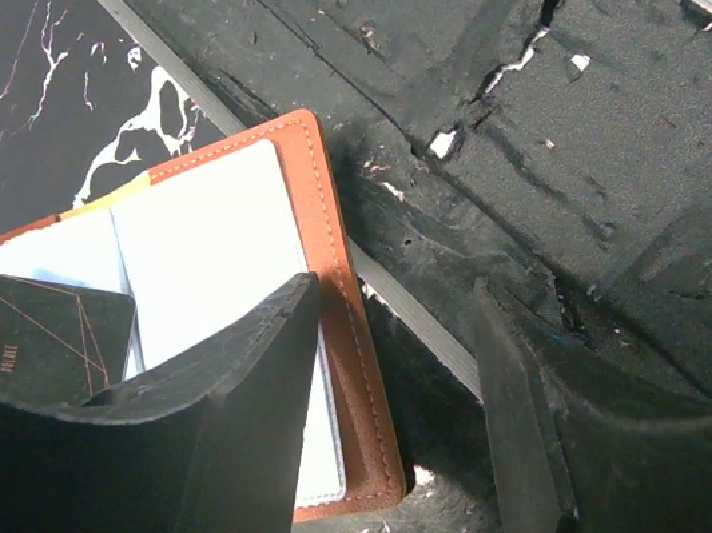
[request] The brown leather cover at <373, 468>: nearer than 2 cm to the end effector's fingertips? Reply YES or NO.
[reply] NO
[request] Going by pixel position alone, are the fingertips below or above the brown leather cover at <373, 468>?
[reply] The fingertips appear above the brown leather cover at <373, 468> in the frame.
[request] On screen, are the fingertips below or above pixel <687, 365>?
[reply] The fingertips appear above pixel <687, 365> in the image.
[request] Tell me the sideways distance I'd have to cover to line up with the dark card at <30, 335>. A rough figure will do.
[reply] The arm's lateral step to align the jaws with the dark card at <30, 335> is 11 cm to the left.
